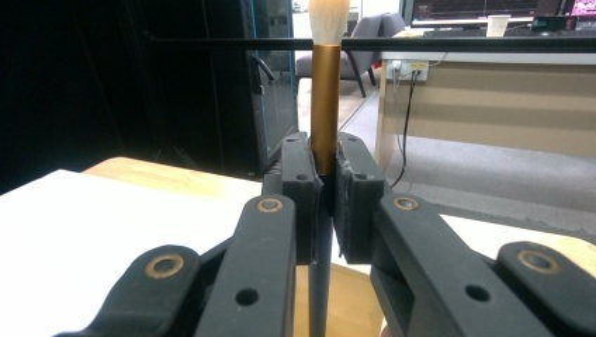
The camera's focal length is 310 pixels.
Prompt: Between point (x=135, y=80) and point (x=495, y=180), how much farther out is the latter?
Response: 353mm

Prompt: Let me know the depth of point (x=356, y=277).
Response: 173mm

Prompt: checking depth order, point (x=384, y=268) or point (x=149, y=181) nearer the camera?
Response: point (x=384, y=268)

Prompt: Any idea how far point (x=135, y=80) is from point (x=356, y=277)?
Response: 1455mm

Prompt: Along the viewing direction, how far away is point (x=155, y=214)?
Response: 415mm

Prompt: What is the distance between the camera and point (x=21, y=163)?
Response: 1046mm

